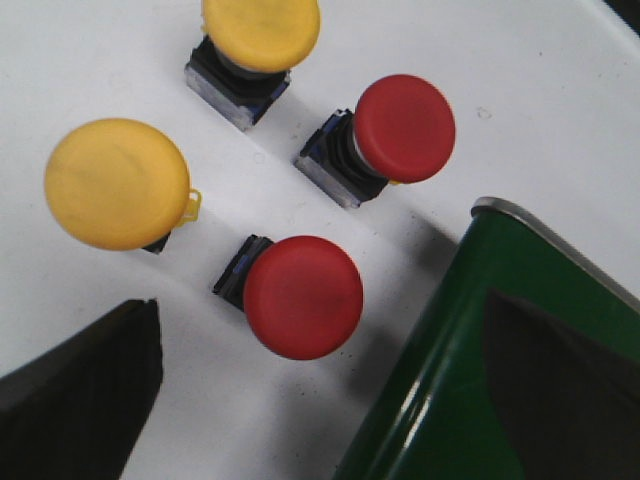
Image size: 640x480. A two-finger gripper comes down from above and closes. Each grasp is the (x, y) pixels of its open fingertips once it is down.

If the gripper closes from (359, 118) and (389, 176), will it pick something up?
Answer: No

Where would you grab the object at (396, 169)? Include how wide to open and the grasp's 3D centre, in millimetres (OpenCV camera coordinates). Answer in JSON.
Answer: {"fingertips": [[335, 81], [411, 212]], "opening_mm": 61, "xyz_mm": [22, -28, 198]}

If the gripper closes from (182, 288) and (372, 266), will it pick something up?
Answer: Yes

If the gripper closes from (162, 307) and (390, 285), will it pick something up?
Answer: Yes

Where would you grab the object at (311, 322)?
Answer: [[267, 380], [301, 213]]

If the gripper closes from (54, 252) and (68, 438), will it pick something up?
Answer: No

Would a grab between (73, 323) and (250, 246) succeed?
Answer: No

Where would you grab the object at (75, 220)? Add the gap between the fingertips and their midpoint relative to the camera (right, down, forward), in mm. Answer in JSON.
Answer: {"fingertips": [[30, 235], [211, 164]], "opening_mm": 61, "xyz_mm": [-66, -7, 167]}

